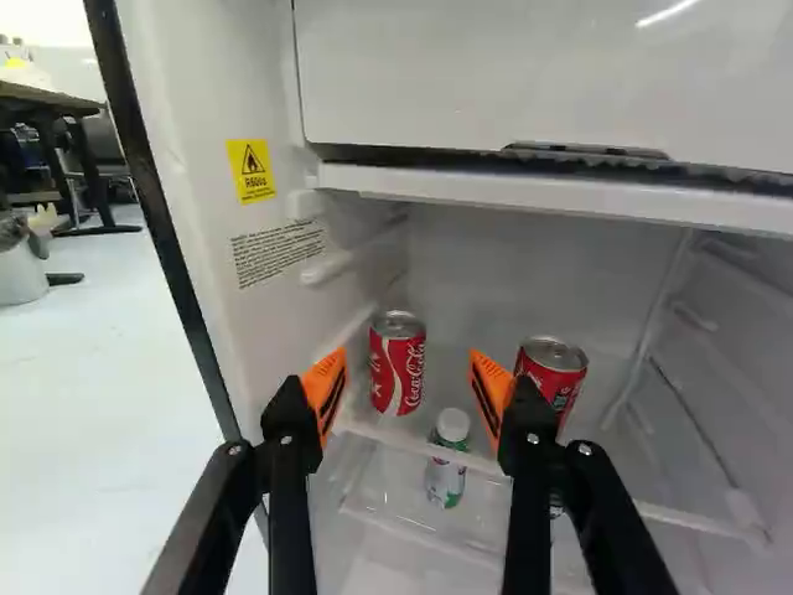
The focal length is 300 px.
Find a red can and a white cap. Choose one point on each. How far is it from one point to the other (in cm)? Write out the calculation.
Red can: at (397, 366), depth ≈ 28.9 cm
White cap: at (454, 425), depth ≈ 35.5 cm
Difference across the image ≈ 10.6 cm
Depth difference = 35.5 - 28.9 = 6.6 cm
Distance = √(difference across the image² + depth difference²) = √(10.6² + 6.6²) = 12.5 cm
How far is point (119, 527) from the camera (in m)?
0.531
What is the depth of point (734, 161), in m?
0.140
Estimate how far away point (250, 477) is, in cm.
11.2
